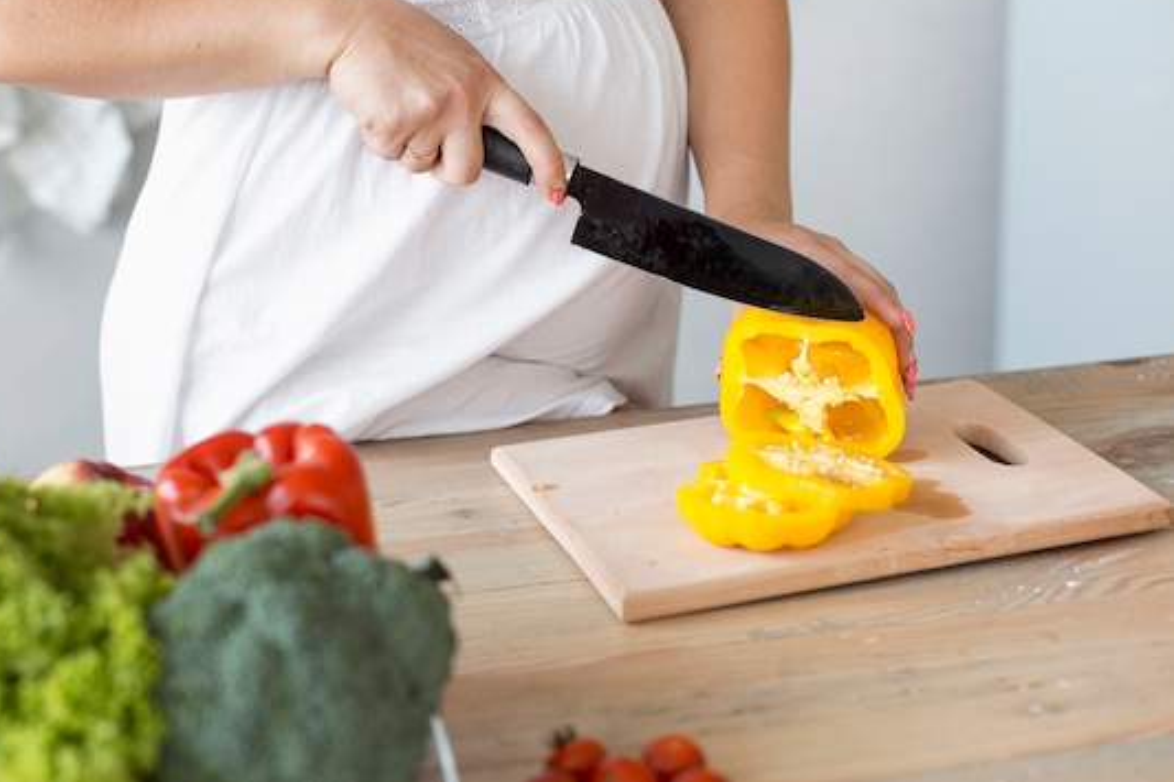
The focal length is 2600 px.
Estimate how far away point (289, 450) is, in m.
1.193
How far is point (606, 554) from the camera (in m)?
1.357
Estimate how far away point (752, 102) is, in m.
1.653
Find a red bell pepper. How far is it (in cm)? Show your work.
Position in the image: (258, 487)
Edge pixels: (155, 503), (362, 472)
Apparent size = sqrt((362 - 155)^2 + (503 - 472)^2) = 209 px
Actual size: about 9.3 cm
Distance from the camera = focal length * actual size / apparent size = 2600 * 9.3 / 209 = 115.7 cm
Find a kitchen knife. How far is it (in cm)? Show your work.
Position in the image: (683, 243)
Edge pixels: (485, 155), (860, 318)
Apparent size = sqrt((860 - 485)^2 + (318 - 155)^2) = 409 px
Actual size: about 23.1 cm
Distance from the camera = focal length * actual size / apparent size = 2600 * 23.1 / 409 = 146.8 cm
